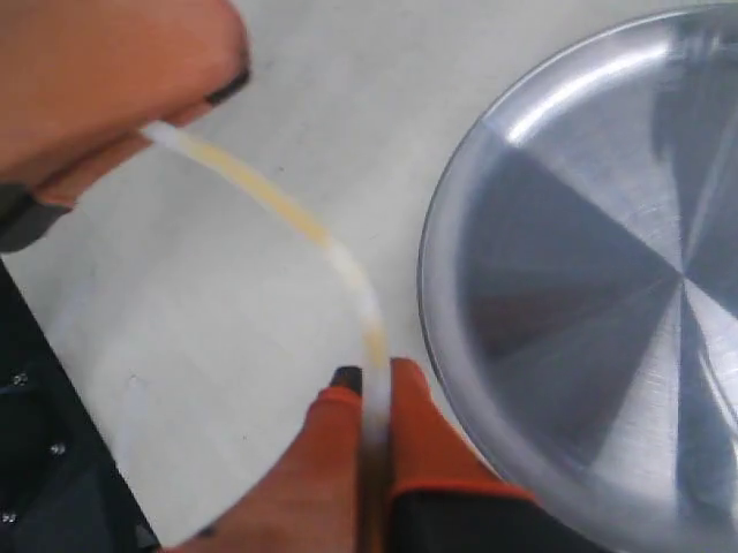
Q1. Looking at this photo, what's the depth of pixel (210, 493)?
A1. ~377 millimeters

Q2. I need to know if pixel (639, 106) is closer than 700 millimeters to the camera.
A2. yes

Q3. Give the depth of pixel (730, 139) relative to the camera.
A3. ~274 millimeters

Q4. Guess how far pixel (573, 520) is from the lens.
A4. ~262 millimeters

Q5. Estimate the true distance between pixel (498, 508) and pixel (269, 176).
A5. ~360 millimeters

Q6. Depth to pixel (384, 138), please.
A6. ~367 millimeters

